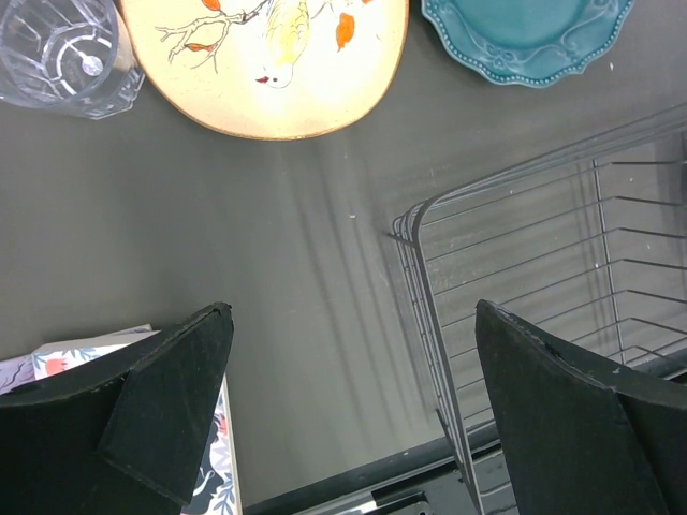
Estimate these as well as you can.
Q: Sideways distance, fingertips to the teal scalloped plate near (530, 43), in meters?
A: right by 0.150
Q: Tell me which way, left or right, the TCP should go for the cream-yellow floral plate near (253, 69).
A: left
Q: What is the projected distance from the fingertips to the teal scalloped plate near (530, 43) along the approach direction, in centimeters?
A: 28.4
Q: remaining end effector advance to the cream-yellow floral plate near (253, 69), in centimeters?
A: 22.5
